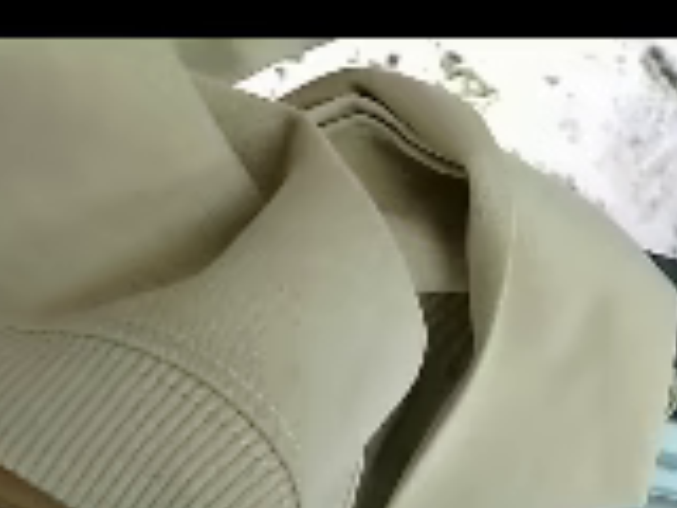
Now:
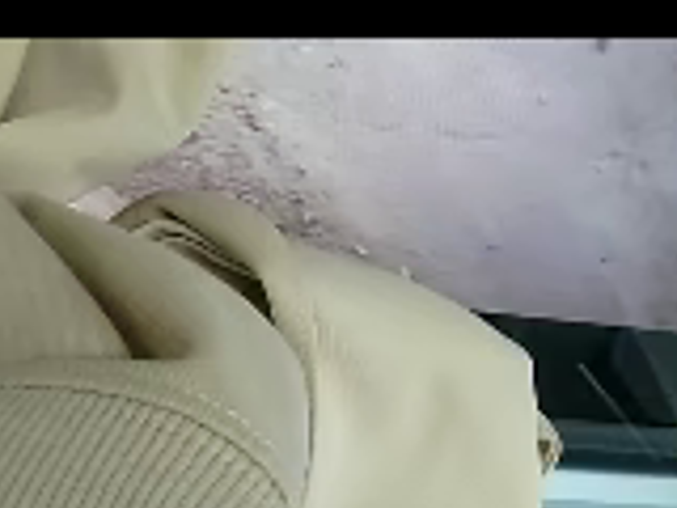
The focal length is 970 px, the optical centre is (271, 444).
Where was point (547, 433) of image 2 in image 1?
[674, 379]
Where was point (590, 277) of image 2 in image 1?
out of view
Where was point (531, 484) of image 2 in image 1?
[652, 430]
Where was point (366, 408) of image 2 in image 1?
[524, 326]
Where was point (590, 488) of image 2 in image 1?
out of view
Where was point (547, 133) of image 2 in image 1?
out of view
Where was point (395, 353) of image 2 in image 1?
[566, 273]
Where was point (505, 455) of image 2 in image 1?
[638, 395]
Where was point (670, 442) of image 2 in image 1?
out of view
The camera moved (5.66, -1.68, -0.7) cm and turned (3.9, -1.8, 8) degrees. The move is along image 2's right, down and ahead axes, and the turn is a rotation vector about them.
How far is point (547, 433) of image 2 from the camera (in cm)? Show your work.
Match in image 1: (674, 379)
Lens distortion: small
With the camera's turn undone = (674, 379) rotated by (-3.9, 1.8, -8) degrees = (700, 386)
Shift in x = 700 - 547 = 153 px
Pixels from centre = 700 - 271 = 429 px
Depth = (focal length * move right - pixels from centre * move ahead) / shift = (970 * 5.66 - 429 * (-0.7)) / 153 = (5490.2 - (-300.3)) / 153 = 5790.5 / 153 = 37.8 cm
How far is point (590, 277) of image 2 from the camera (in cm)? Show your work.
Match in image 1: out of view, so can't triangulate
Depth ≈ 35.6 cm
